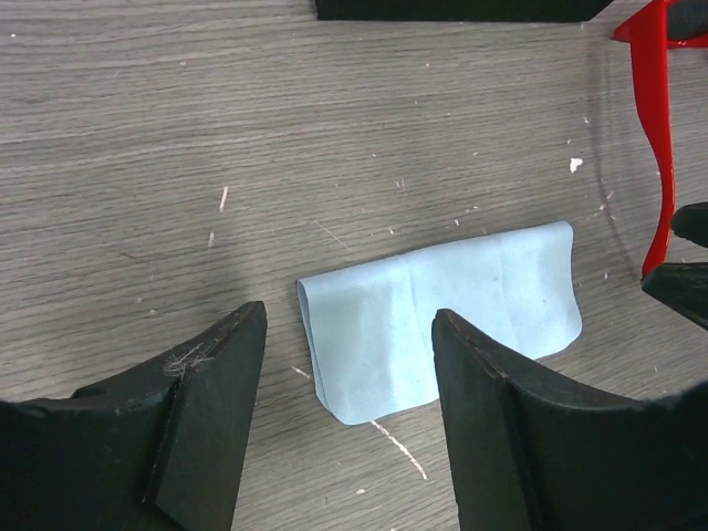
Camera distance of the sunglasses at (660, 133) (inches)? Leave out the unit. 8.4
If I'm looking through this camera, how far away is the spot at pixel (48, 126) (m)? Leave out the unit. 0.158
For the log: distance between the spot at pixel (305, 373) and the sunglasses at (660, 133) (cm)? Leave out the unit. 20.8
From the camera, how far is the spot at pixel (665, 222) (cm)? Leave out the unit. 22.1
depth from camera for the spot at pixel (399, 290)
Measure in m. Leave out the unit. 0.194
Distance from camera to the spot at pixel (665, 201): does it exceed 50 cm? No.
